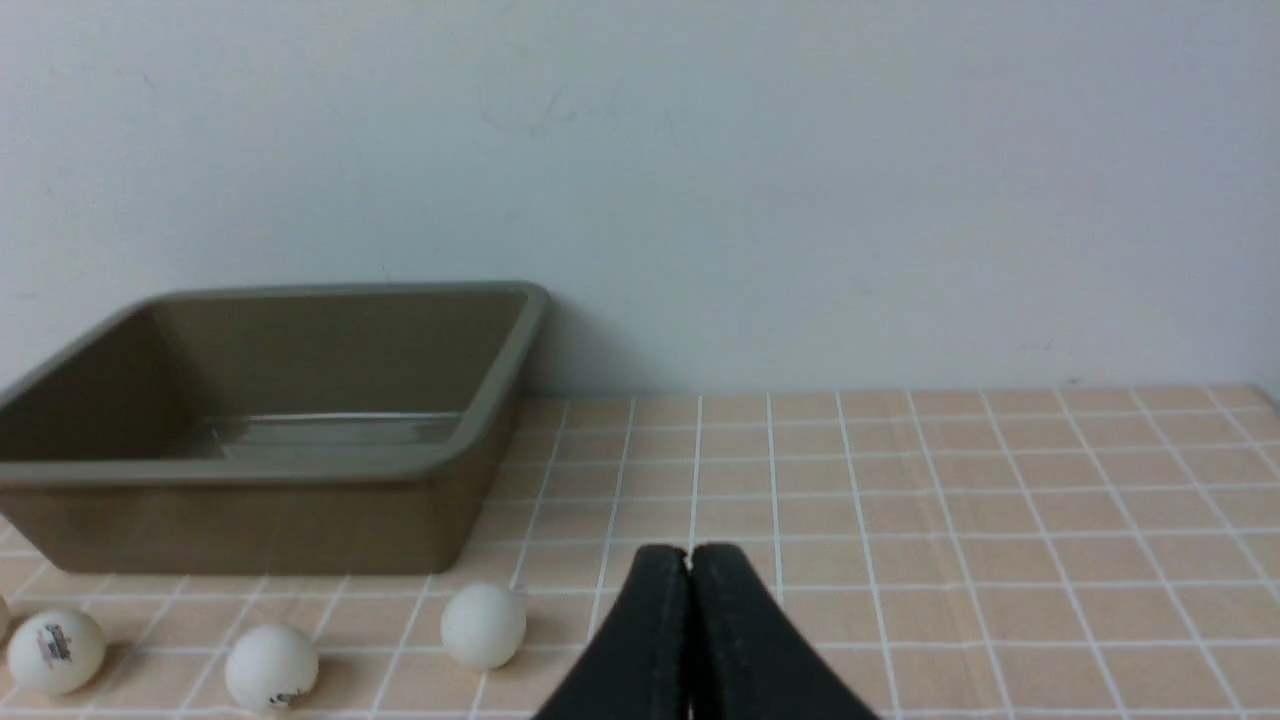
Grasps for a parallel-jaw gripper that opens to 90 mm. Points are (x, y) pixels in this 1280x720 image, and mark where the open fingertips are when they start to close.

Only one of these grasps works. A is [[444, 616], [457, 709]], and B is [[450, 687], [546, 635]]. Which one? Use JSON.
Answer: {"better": "B", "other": "blocked"}

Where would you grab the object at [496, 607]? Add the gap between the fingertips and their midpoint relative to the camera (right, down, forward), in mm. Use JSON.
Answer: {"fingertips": [[441, 675], [535, 623]], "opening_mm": 51, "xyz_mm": [-82, 131, 437]}

